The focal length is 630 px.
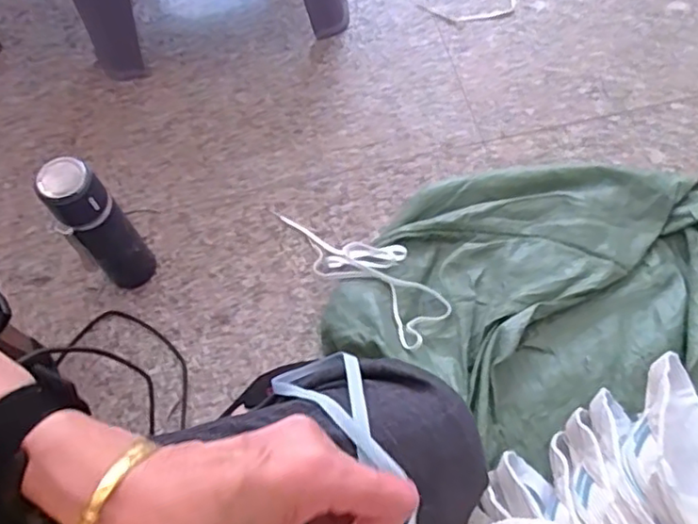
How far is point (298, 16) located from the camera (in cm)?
106.7

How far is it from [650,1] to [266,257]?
79.6 cm

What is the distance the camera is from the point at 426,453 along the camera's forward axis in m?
0.36

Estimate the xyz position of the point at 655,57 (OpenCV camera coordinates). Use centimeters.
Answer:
(50.3, -33.7, 103.9)

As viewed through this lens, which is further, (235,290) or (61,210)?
(235,290)

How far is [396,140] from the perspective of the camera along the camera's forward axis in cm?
96.7

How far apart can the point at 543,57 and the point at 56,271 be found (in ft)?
2.67

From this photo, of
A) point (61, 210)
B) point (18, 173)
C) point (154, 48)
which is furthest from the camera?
point (154, 48)

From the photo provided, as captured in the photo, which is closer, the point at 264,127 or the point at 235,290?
the point at 235,290

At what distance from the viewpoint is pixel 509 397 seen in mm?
795

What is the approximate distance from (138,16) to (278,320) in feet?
1.92

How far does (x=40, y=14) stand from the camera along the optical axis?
1.05 metres

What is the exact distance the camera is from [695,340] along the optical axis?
801mm

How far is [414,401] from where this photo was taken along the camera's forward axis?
14.99 inches

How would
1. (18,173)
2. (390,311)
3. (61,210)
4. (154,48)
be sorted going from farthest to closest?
(154,48) → (18,173) → (390,311) → (61,210)

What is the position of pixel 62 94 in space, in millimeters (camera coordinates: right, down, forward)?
(-443, -259, 979)

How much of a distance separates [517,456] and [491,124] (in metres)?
0.50

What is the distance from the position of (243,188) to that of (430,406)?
617 millimetres

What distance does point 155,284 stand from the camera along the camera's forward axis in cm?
86.5

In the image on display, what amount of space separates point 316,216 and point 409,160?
0.548ft

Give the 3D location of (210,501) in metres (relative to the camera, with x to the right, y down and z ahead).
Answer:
(-0.057, 0.098, 0.259)

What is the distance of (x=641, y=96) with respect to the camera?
3.292 ft

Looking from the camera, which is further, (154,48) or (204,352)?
(154,48)
